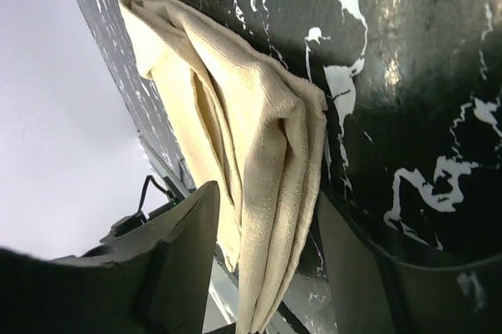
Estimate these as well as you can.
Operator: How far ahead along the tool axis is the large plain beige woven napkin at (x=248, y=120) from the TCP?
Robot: 1.8 cm.
